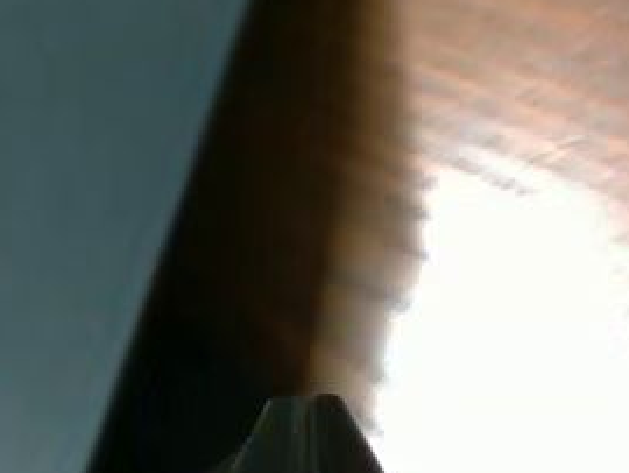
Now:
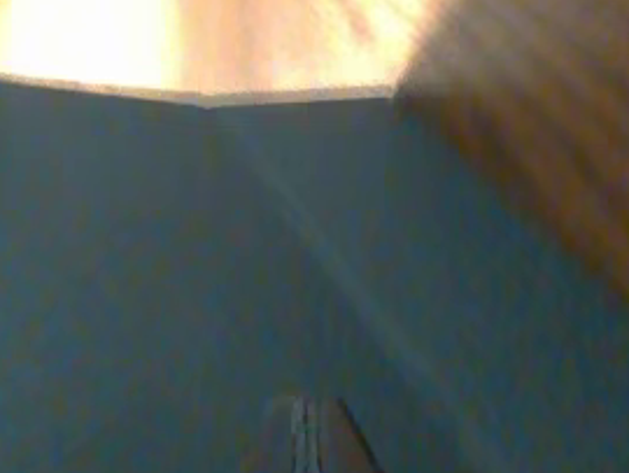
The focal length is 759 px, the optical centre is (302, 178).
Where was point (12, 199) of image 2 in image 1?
out of view
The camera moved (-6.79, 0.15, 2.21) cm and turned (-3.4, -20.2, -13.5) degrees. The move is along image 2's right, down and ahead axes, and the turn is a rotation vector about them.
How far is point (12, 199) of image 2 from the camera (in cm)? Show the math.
Match in image 1: out of view, so can't triangulate
Depth ≈ 18.4 cm
